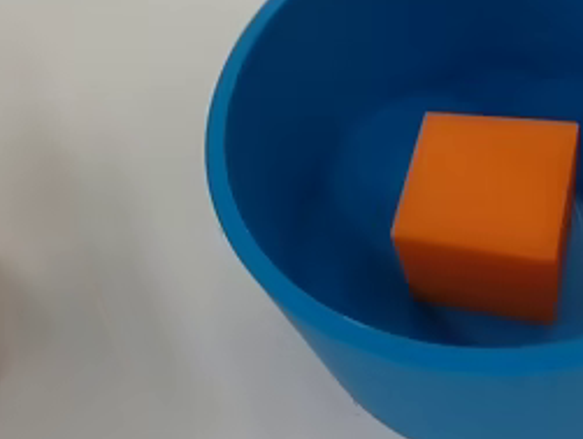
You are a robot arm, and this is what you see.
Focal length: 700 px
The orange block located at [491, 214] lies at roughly 22.9 centimeters from the camera.
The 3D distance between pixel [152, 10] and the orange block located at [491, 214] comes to 27.5 centimeters.
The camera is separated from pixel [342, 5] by 25.6 centimeters.
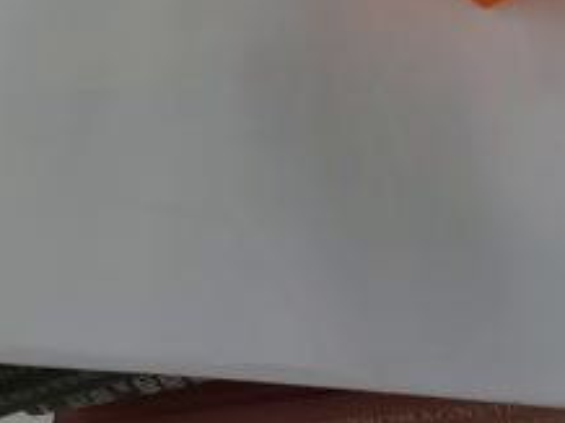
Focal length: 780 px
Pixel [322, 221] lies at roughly 13.8 centimeters from the camera.
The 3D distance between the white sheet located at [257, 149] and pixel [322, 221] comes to 2.2 centimeters.
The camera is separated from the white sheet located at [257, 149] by 15.1 centimeters.
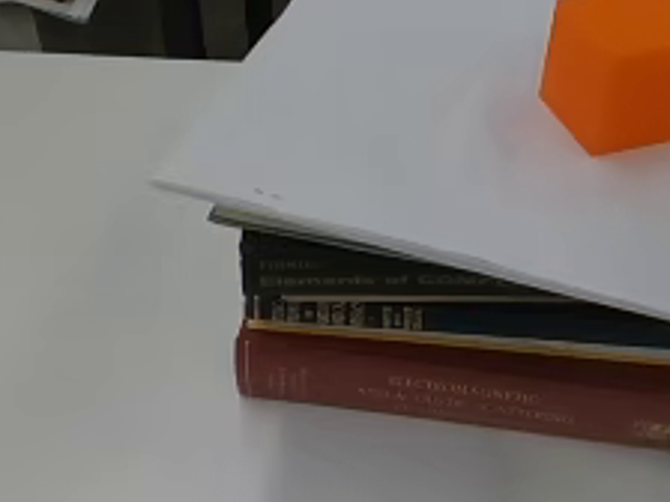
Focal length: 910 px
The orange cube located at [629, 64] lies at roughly 36.6 centimeters from the camera.
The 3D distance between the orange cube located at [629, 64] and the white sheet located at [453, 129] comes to 7.7 centimeters.
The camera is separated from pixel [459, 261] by 35.3 centimeters.
